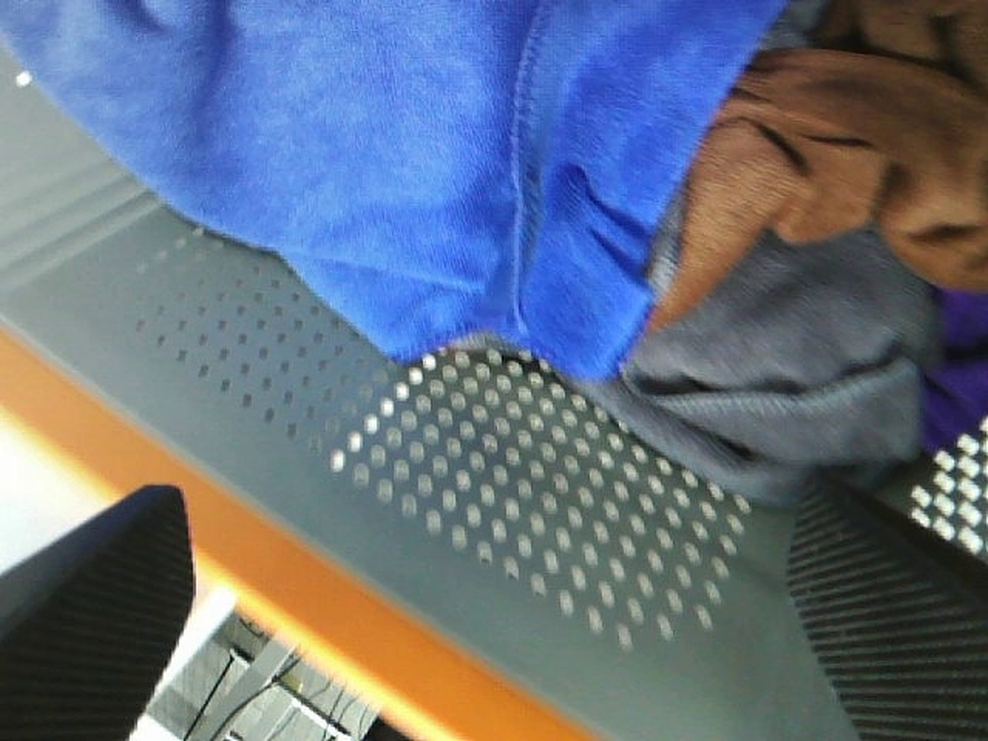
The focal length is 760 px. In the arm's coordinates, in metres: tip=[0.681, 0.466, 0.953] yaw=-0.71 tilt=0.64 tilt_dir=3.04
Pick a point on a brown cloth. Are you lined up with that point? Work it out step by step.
Brown cloth: at (834, 138)
Going straight down, the gripper lands at: (775, 140)
Gap right in the picture ≈ 0.014 m
Gap up in the picture ≈ 0.002 m
Picture right, in the arm's axes = (cos(yaw), sin(yaw)) = (cos(-0.71), sin(-0.71)) = (0.758, -0.652)
Picture up, in the arm's axes = (-sin(yaw), cos(yaw)) = (0.652, 0.758)
Move = gap right × picture right + gap up × picture up = 0.014 × (0.758, -0.652) + 0.002 × (0.652, 0.758) = (0.012, -0.008) m
Target = tip + move = (0.681, 0.466) + (0.012, -0.008) = (0.693, 0.458) m
Distance to move = √(0.012² + (-0.008)²) = 0.014 m
Lined up (within 0.02 m)? 0.014 < 0.02, so yes
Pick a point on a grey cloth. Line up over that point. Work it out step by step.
Grey cloth: at (801, 371)
Going straight down, the gripper lands at: (775, 140)
Gap right in the picture ≈ 0.030 m
Gap up in the picture ≈ -0.060 m
Picture right, in the arm's axes = (cos(yaw), sin(yaw)) = (cos(-0.71), sin(-0.71)) = (0.758, -0.652)
Picture up, in the arm's axes = (-sin(yaw), cos(yaw)) = (0.652, 0.758)
Move = gap right × picture right + gap up × picture up = 0.030 × (0.758, -0.652) + (-0.060) × (0.652, 0.758) = (-0.016, -0.065) m
Target = tip + move = (0.681, 0.466) + (-0.016, -0.065) = (0.665, 0.401) m
Distance to move = √((-0.016)² + (-0.065)²) = 0.067 m
Lined up before the move (within 0.02 m)? 0.067 ≥ 0.02, so no
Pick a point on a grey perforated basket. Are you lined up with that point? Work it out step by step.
Grey perforated basket: at (525, 477)
Going straight down, the gripper lands at: (775, 140)
Gap right in the picture ≈ -0.044 m
Gap up in the picture ≈ -0.122 m
Picture right, in the arm's axes = (cos(yaw), sin(yaw)) = (cos(-0.71), sin(-0.71)) = (0.758, -0.652)
Picture up, in the arm's axes = (-sin(yaw), cos(yaw)) = (0.652, 0.758)
Move = gap right × picture right + gap up × picture up = -0.044 × (0.758, -0.652) + (-0.122) × (0.652, 0.758) = (-0.113, -0.064) m
Target = tip + move = (0.681, 0.466) + (-0.113, -0.064) = (0.568, 0.402) m
Distance to move = √((-0.113)² + (-0.064)²) = 0.130 m
Lined up (within 0.02 m)? 0.130 ≥ 0.02, so no
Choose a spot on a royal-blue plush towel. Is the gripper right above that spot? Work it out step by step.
Royal-blue plush towel: at (417, 138)
Going straight down, the gripper lands at: (775, 140)
Gap right in the picture ≈ -0.112 m
Gap up in the picture ≈ -0.018 m
Picture right, in the arm's axes = (cos(yaw), sin(yaw)) = (cos(-0.71), sin(-0.71)) = (0.758, -0.652)
Picture up, in the arm's axes = (-sin(yaw), cos(yaw)) = (0.652, 0.758)
Move = gap right × picture right + gap up × picture up = -0.112 × (0.758, -0.652) + (-0.018) × (0.652, 0.758) = (-0.097, 0.059) m
Target = tip + move = (0.681, 0.466) + (-0.097, 0.059) = (0.584, 0.525) m
Distance to move = √((-0.097)² + 0.059²) = 0.114 m
Lined up (within 0.02 m)? 0.114 ≥ 0.02, so no
